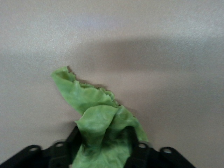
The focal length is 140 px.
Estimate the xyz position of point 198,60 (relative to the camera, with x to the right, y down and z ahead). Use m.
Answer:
(0.085, -0.025, 0.133)

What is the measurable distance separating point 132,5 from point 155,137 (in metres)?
0.139

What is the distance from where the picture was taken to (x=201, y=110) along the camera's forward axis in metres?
0.147

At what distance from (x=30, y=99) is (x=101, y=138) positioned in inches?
3.35

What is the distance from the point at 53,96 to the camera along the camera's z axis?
5.57 inches

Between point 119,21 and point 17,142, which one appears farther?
point 17,142

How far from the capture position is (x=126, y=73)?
136 millimetres

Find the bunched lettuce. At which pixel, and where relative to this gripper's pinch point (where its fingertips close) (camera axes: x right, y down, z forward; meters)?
(91, 105), offset (-0.011, -0.043, -0.033)

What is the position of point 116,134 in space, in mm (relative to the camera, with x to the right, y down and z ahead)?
(4, 52, 142)

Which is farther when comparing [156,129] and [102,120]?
[156,129]

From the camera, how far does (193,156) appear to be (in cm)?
16.3

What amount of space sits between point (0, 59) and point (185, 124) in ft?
0.670

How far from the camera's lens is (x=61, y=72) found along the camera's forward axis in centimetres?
13.0

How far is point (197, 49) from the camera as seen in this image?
0.428ft

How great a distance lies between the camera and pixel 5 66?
0.133 meters

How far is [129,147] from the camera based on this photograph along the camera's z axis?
0.141 metres

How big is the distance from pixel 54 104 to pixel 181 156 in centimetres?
12.6
